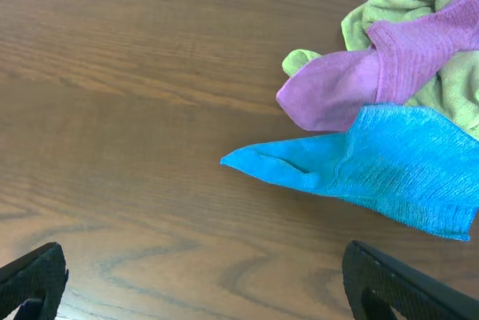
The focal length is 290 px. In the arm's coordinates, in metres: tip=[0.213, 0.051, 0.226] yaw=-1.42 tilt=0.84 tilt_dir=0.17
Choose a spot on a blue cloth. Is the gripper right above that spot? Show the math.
Blue cloth: pixel (402, 165)
Spot straight below the gripper: (203, 278)
Offset right in the picture ≈ 0.232 m
Offset up in the picture ≈ 0.124 m
Picture right, in the arm's axes = (cos(yaw), sin(yaw)) = (cos(-1.42), sin(-1.42)) = (0.150, -0.989)
Picture up, in the arm's axes = (-sin(yaw), cos(yaw)) = (0.989, 0.150)
Move = offset right * picture right + offset up * picture up = 0.232 * (0.150, -0.989) + 0.124 * (0.989, 0.150) = (0.157, -0.211) m
Target = tip + move = (0.213, 0.051) + (0.157, -0.211) = (0.370, -0.160) m
Length of the move = sqrt(0.157^2 + (-0.211)^2) = 0.263 m
Lined up (within 0.02 m)? 0.263 >= 0.02, so no
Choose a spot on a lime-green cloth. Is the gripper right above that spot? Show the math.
Lime-green cloth: pixel (453, 93)
Spot straight below the gripper: (203, 278)
Offset right in the picture ≈ 0.288 m
Offset up in the picture ≈ 0.199 m
Picture right, in the arm's axes = (cos(yaw), sin(yaw)) = (cos(-1.42), sin(-1.42)) = (0.150, -0.989)
Picture up, in the arm's axes = (-sin(yaw), cos(yaw)) = (0.989, 0.150)
Move = offset right * picture right + offset up * picture up = 0.288 * (0.150, -0.989) + 0.199 * (0.989, 0.150) = (0.240, -0.255) m
Target = tip + move = (0.213, 0.051) + (0.240, -0.255) = (0.453, -0.204) m
Length of the move = sqrt(0.240^2 + (-0.255)^2) = 0.350 m
Lined up (within 0.02 m)? 0.350 >= 0.02, so no
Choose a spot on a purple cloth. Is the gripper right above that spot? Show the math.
Purple cloth: pixel (349, 79)
Spot straight below the gripper: (203, 278)
Offset right in the picture ≈ 0.173 m
Offset up in the picture ≈ 0.221 m
Picture right, in the arm's axes = (cos(yaw), sin(yaw)) = (cos(-1.42), sin(-1.42)) = (0.150, -0.989)
Picture up, in the arm's axes = (-sin(yaw), cos(yaw)) = (0.989, 0.150)
Move = offset right * picture right + offset up * picture up = 0.173 * (0.150, -0.989) + 0.221 * (0.989, 0.150) = (0.245, -0.138) m
Target = tip + move = (0.213, 0.051) + (0.245, -0.138) = (0.458, -0.087) m
Length of the move = sqrt(0.245^2 + (-0.138)^2) = 0.281 m
Lined up (within 0.02 m)? 0.281 >= 0.02, so no
